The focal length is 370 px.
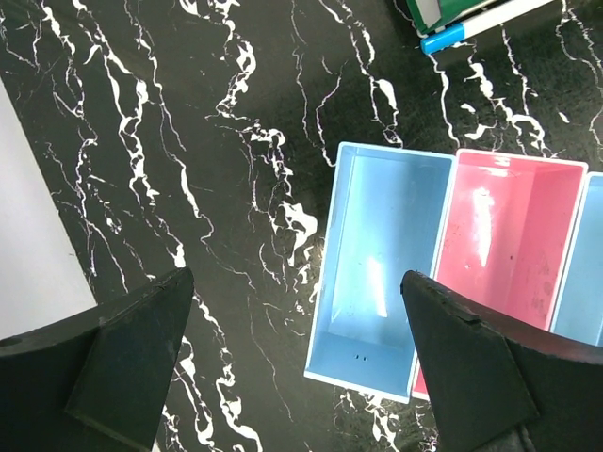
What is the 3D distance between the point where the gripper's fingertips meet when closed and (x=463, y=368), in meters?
0.07

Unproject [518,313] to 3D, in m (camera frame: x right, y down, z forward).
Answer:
(0.160, 0.062, 0.269)

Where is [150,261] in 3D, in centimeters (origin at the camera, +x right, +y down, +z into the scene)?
(-15.2, 3.2, 36.5)

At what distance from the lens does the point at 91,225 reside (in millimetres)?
374

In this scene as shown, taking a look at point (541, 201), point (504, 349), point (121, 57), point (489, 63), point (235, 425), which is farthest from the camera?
point (235, 425)

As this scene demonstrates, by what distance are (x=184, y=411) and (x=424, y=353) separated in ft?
1.10

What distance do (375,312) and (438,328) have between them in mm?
213

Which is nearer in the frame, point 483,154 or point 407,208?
point 483,154

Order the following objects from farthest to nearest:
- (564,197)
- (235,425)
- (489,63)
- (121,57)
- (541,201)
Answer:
(235,425), (121,57), (489,63), (541,201), (564,197)

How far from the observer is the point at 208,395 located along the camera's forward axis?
37.0 cm

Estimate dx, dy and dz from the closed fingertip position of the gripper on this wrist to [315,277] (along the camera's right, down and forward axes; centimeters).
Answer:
(1.3, 2.4, 18.3)

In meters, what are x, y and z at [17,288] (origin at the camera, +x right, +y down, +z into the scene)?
(-0.269, 0.056, 0.342)

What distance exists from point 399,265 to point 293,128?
0.489 ft

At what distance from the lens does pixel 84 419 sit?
0.249 feet

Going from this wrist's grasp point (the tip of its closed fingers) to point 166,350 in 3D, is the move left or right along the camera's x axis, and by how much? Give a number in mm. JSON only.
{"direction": "left", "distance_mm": 43}

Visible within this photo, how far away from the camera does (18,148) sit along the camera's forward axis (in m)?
0.38

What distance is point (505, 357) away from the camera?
7.6 cm

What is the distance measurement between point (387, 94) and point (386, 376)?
0.22m

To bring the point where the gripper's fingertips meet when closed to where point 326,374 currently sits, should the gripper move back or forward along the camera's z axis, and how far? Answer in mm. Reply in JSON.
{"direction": "forward", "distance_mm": 112}

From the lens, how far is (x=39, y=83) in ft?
1.20

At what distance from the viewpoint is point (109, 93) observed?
352 millimetres

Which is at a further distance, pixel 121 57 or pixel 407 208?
pixel 121 57

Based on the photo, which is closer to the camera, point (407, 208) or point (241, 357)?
point (407, 208)

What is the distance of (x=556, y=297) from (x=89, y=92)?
42.6cm

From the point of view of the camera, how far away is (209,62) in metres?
0.33

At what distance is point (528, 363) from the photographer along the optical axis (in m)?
0.07

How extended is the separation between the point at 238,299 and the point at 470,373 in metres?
0.28
